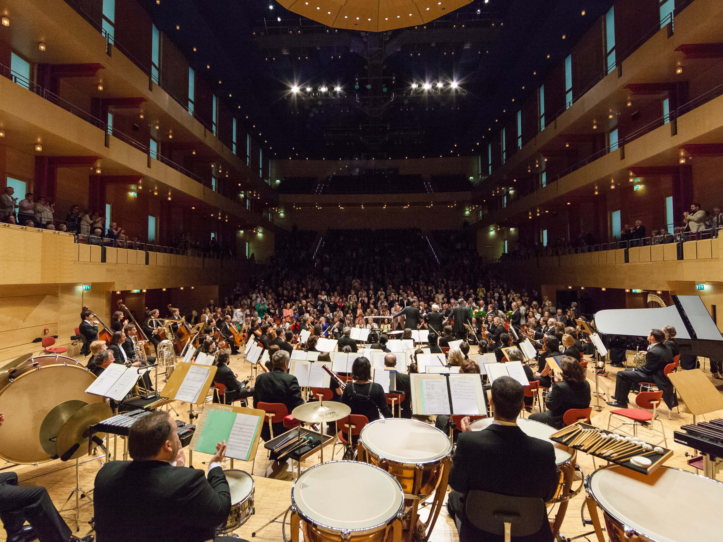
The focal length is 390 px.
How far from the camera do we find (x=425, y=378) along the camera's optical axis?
365 centimetres

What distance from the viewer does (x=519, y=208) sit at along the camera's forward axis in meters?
19.9

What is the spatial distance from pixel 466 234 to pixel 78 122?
24.1 m

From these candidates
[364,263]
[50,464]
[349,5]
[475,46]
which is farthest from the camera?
[364,263]

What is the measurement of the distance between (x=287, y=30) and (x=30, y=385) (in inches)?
561

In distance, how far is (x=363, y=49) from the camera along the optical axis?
14247 millimetres

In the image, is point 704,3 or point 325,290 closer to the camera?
point 704,3

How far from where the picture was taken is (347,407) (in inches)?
144

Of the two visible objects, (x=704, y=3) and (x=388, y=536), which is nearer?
(x=388, y=536)

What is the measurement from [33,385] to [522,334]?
30.8 ft

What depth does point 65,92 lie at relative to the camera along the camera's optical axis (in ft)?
36.0

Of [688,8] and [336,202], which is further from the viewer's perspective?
[336,202]

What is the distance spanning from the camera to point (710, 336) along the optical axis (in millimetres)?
7812

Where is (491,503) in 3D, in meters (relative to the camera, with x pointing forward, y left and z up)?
(2.13, -0.69, -1.22)

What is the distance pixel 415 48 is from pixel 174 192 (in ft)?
36.7

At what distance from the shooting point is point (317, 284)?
61.0ft

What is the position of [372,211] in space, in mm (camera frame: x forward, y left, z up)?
(30677, -881, 4667)

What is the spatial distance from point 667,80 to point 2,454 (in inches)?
644

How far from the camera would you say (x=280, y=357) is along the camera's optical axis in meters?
4.71

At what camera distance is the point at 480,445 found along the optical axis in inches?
87.6

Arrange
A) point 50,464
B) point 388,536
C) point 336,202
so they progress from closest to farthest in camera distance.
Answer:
point 388,536, point 50,464, point 336,202

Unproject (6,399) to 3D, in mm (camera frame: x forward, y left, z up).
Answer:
(3430, 3141, -1138)

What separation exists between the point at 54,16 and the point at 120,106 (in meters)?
4.05
